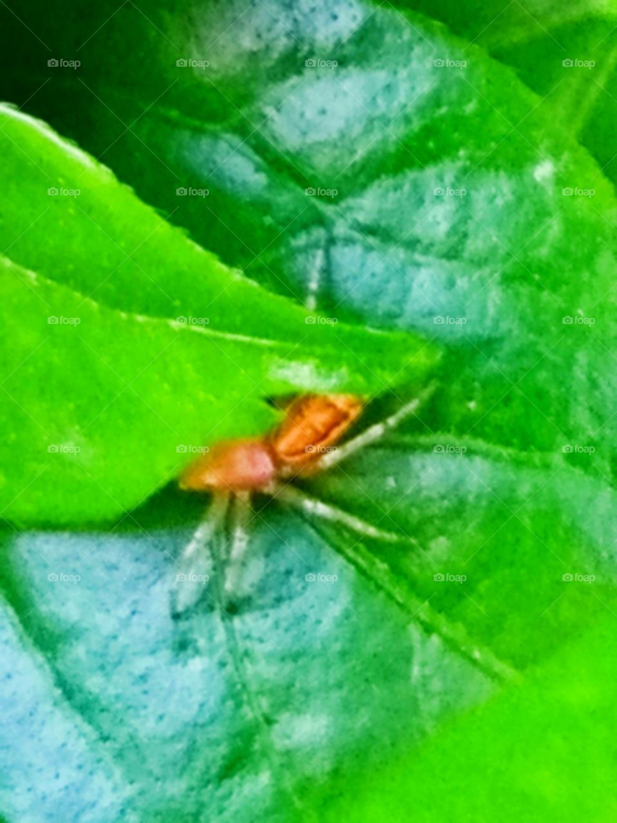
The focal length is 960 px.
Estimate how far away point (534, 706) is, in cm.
3.3
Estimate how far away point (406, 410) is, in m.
0.03
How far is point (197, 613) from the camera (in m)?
0.03
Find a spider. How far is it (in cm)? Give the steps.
Position in the image: (275, 473)
Endpoints: (176, 577), (431, 387)
Size in the image = sqrt((431 - 176)^2 + (577 - 387)^2) = 318 px
Real size ≈ 1.1 cm
Distance from the camera = focal length * real size / size in the image = 960 * 1.1 / 318 = 3.3 cm
